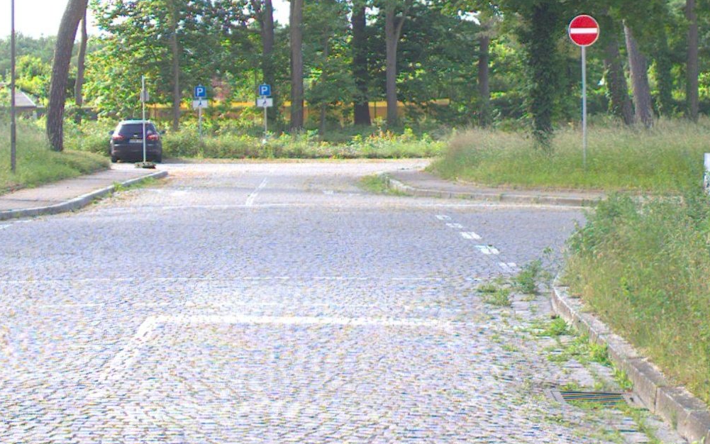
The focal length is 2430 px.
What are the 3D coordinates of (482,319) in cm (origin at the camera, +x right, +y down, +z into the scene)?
(97, 73, 1845)

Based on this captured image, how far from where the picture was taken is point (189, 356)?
593 inches

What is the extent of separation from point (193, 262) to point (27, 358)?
9.42m

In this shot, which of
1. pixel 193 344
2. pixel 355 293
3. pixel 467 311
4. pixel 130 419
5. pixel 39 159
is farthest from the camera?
pixel 39 159

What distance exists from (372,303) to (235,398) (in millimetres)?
6584

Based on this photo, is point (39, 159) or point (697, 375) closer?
point (697, 375)

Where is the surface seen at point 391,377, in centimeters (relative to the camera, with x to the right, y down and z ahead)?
(21, 90, 1423)

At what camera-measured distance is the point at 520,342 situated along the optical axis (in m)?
16.7

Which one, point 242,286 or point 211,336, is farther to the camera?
point 242,286

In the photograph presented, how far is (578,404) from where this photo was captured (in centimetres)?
1380

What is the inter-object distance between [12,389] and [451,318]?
18.1 feet

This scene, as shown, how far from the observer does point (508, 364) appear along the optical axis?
1517cm

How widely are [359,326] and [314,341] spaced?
1263 mm

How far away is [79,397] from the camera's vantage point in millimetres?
12888

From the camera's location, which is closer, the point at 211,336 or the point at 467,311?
the point at 211,336

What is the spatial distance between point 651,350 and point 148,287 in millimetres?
6465

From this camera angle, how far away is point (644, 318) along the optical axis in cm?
1649

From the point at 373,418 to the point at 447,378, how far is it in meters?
2.03

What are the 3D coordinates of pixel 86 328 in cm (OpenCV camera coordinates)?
(-190, 75, 1721)

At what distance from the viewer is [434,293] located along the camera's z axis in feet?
67.5

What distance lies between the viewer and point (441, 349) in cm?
1595

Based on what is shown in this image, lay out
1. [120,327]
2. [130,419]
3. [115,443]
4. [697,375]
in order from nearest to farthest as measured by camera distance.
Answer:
[115,443] < [130,419] < [697,375] < [120,327]

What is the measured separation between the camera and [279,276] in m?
22.2
